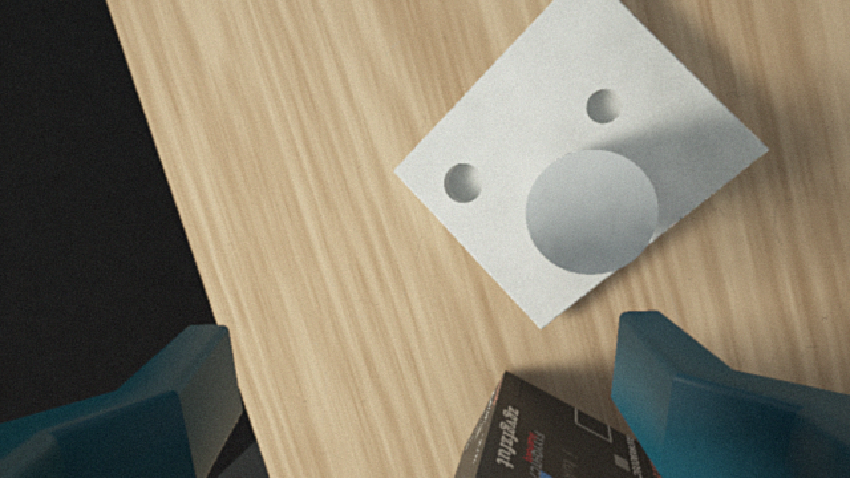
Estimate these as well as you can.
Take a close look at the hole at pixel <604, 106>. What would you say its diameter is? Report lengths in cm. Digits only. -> 1
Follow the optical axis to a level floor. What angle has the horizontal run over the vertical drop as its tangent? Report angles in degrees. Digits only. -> 19
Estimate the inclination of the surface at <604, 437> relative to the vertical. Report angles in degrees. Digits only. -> 0
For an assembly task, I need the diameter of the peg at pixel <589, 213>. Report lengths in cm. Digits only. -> 3
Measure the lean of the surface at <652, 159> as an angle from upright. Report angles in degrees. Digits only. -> 90
